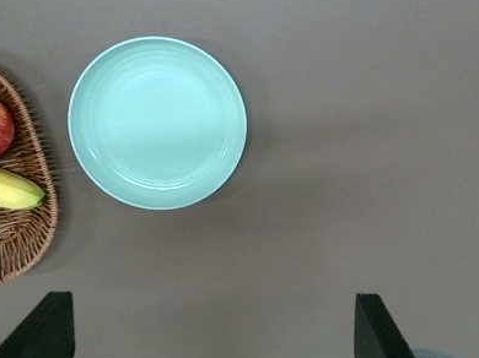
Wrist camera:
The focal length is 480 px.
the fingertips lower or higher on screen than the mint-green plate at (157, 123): lower
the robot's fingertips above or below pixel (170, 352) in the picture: above
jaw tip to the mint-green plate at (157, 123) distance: 40.1 cm
